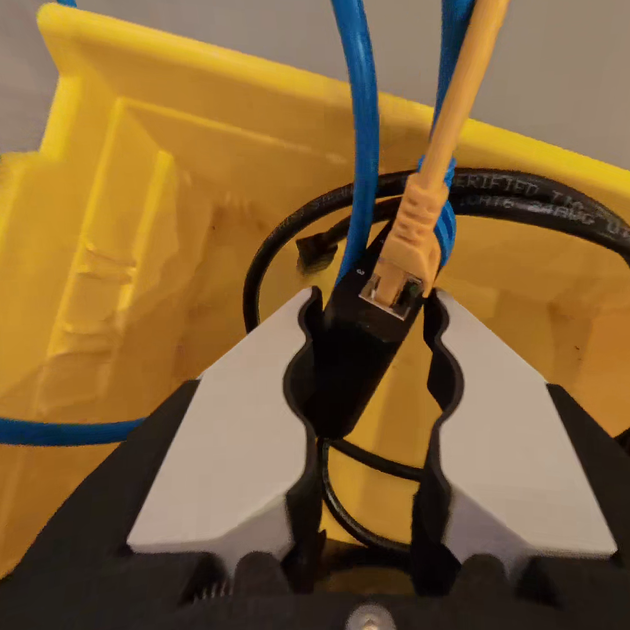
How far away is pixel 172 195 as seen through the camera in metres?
0.164

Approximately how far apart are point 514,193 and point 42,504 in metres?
0.167

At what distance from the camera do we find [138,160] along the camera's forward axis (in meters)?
0.145

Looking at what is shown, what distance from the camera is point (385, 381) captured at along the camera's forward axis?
197mm

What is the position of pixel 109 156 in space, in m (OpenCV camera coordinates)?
(-0.056, -0.044, 0.133)

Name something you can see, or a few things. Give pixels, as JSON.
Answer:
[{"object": "orange ethernet cord", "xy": [484, 53]}]

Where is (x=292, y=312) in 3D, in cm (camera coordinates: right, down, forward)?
(-0.5, -0.1, 11.8)

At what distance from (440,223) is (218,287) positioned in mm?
125

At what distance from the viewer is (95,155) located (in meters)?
0.129

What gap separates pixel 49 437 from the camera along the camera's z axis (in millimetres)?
115

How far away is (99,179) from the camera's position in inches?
5.22

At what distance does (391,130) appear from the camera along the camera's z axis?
10.9cm

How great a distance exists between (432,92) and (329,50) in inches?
2.04

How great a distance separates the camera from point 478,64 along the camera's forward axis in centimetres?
7.4

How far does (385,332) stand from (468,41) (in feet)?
0.202
